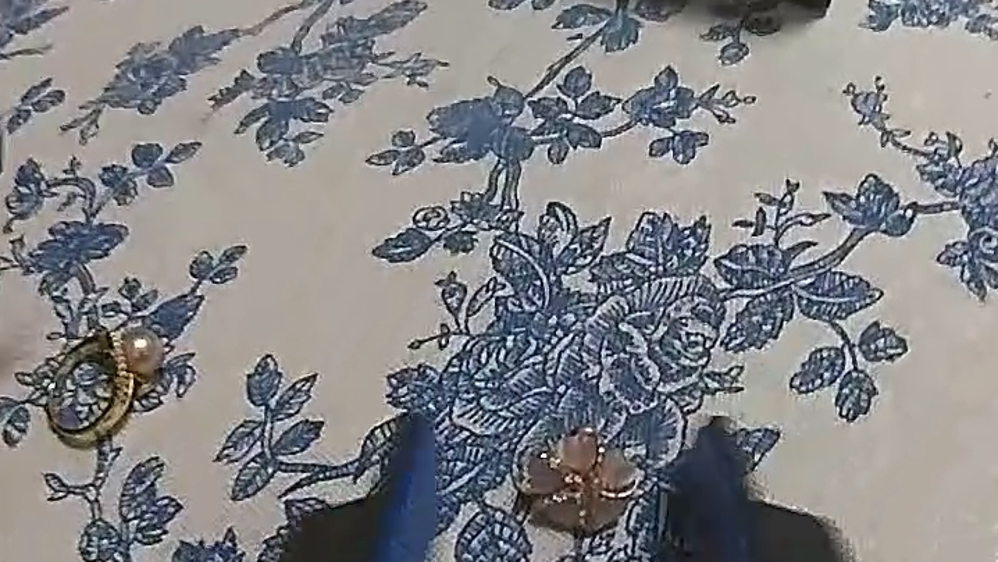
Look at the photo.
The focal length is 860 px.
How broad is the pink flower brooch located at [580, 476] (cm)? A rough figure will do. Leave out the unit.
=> 2
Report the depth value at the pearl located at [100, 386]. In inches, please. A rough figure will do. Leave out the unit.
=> 5
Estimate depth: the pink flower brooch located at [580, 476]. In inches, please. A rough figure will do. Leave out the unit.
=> 5
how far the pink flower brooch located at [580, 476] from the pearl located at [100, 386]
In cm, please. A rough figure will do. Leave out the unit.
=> 9
